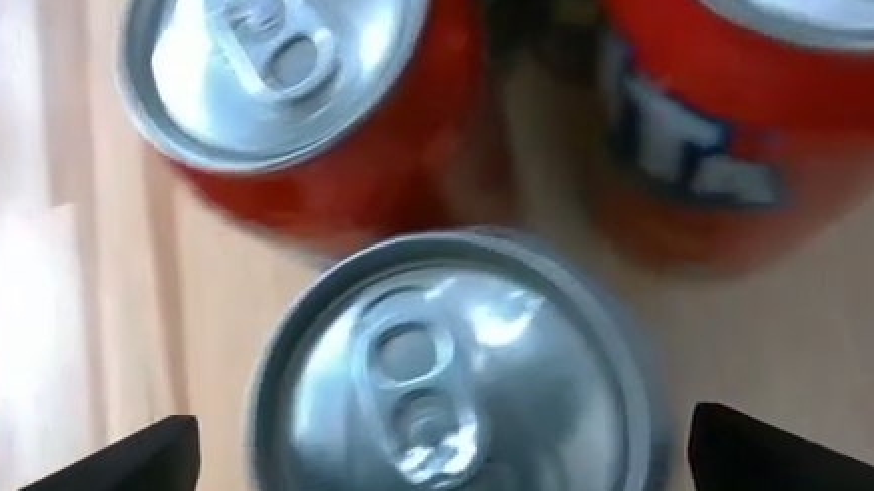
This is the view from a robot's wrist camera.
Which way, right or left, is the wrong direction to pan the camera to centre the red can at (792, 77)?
left

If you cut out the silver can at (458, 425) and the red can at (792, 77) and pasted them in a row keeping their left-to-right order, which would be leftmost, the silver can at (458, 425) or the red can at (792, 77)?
the silver can

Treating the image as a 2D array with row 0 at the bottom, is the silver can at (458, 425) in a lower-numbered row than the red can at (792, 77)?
yes

